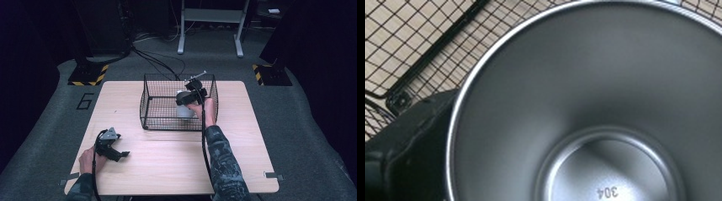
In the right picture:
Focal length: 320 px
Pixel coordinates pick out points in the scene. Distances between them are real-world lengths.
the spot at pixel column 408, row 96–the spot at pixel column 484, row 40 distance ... 8 cm
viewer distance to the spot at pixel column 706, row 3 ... 24 cm
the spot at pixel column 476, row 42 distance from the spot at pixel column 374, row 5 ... 12 cm
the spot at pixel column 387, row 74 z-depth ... 29 cm
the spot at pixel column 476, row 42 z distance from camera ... 28 cm
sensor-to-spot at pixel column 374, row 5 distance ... 33 cm
